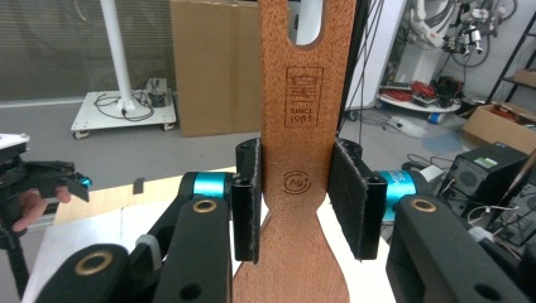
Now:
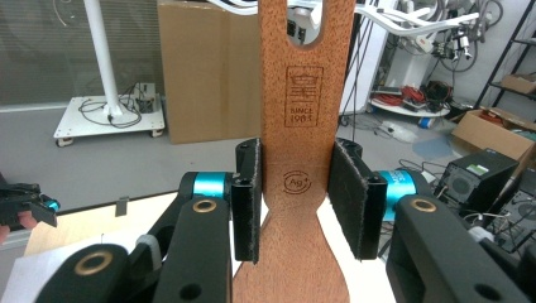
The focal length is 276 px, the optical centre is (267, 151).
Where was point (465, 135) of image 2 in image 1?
[476, 130]
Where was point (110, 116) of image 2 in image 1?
[124, 110]
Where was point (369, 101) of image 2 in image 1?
[378, 96]
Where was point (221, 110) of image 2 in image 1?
[231, 104]
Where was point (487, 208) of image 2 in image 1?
[495, 202]
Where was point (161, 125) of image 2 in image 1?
[172, 119]
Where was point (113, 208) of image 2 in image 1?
[130, 187]
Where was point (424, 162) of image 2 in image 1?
[432, 157]
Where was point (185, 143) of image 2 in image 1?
[195, 136]
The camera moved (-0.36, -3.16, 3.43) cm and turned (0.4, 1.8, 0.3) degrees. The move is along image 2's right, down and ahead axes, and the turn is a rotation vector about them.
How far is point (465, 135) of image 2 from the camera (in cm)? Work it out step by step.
In image 1: (476, 130)
Lens distortion: small
With the camera's turn undone = (476, 130) rotated by (-0.4, -1.8, -0.3) degrees = (462, 131)
Shift in y = 131 - 135 = -4 px, too small to triangulate
Estimated depth ~ 220.9 cm
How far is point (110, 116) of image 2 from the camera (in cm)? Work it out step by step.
In image 1: (124, 110)
Lens distortion: small
With the camera's turn undone = (124, 110) rotated by (-0.4, -1.8, -0.3) degrees = (113, 112)
Shift in y = 112 - 116 = -4 px, too small to triangulate
Estimated depth ~ 197.4 cm
